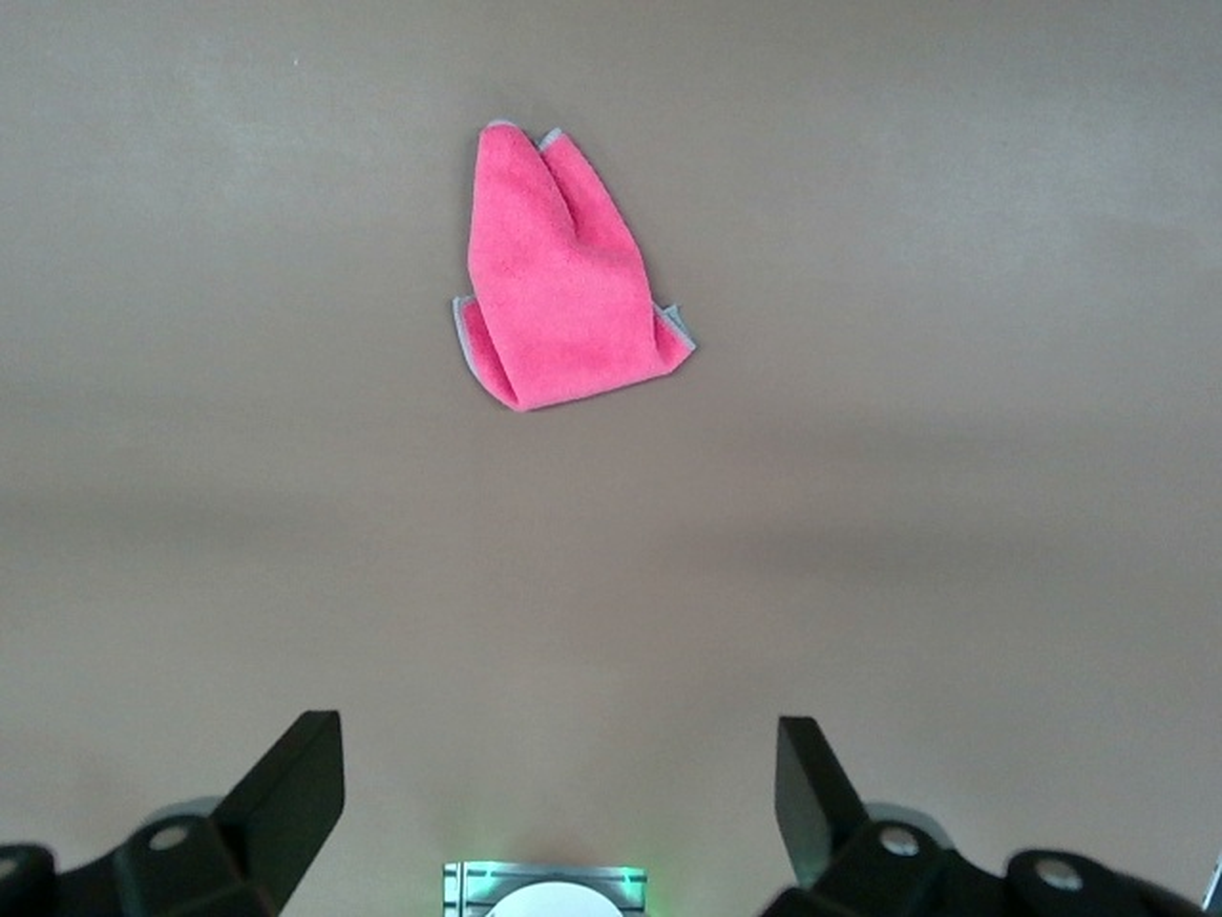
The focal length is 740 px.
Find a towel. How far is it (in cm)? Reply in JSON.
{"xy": [558, 277], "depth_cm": 52.6}
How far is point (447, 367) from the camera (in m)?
0.577
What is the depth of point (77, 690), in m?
0.645
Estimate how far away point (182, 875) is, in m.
0.097
